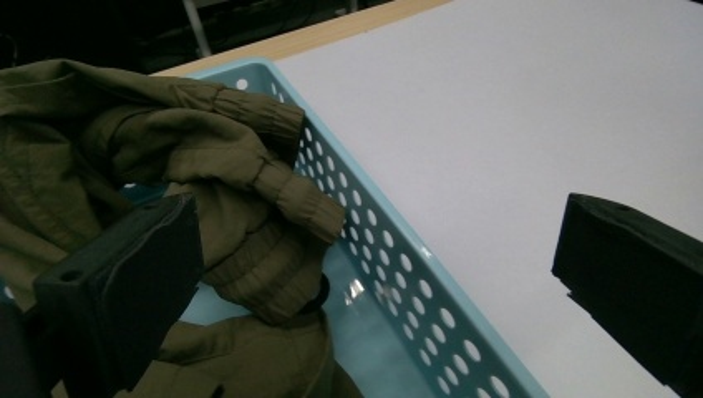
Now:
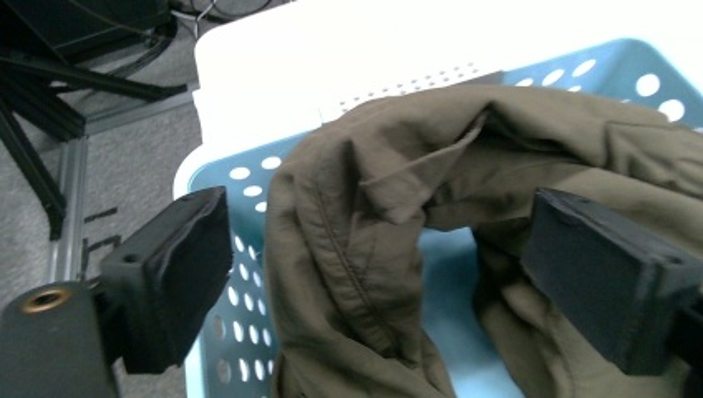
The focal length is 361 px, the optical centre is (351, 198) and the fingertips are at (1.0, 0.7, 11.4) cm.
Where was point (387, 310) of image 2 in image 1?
[63, 215]
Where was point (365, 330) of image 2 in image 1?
[54, 235]
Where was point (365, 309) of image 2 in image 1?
[46, 214]
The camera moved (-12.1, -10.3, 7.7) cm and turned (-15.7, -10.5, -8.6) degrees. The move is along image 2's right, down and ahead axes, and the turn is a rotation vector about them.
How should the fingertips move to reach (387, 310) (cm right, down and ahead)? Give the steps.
In image 1: (63, 215)
Lens distortion: small
With the camera's turn undone = (63, 215) rotated by (15.7, 10.5, 8.6) degrees = (158, 83)
Parallax in x = 158 − 387 = -229 px
Pixels from centre = 158 − 351 = -193 px
Depth = (focal length × move right − pixels from centre × move ahead) / parallax = (361 × (-12.1) − (-193) × 7.7) / (-229) = (-4368.1 − (-1486.1)) / (-229) = -2882 / (-229) = 12.6 cm
Right of the camera = (x − centre x) × depth / focal length = (387 − 351) × 12.6 / 361 = 1.3 cm
Down from the camera = (y − centre y) × depth / focal length = (310 − 198) × 12.6 / 361 = 3.9 cm
From the fingertips = (right, down, depth) − fingertips = (1.3, 3.9, 12.6) − (1.0, 0.7, 11.4) = (0.3, 3.2, 1.2) cm
Would closing now pinch that exact spot? no
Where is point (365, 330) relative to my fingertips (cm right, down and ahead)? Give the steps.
In image 1: (54, 235)
Lens distortion: small
With the camera's turn undone = (54, 235) rotated by (15.7, 10.5, 8.6) degrees = (151, 101)
Parallax in y = 101 − 330 = -229 px
Pixels from centre = 101 − 198 = -97 px
Depth = (focal length × move down − pixels from centre × move ahead) / parallax = (361 × (-10.3) − (-97) × 7.7) / (-229) = (-3718.3 − (-746.9)) / (-229) = -2971.4 / (-229) = 13.0 cm
Right of the camera = (x − centre x) × depth / focal length = (365 − 351) × 13.0 / 361 = 0.5 cm
Down from the camera = (y − centre y) × depth / focal length = (330 − 198) × 13.0 / 361 = 4.8 cm
From the fingertips = (right, down, depth) − fingertips = (0.5, 4.8, 13.0) − (1.0, 0.7, 11.4) = (-0.5, 4.1, 1.6) cm
Would closing now pinch that exact spot? no
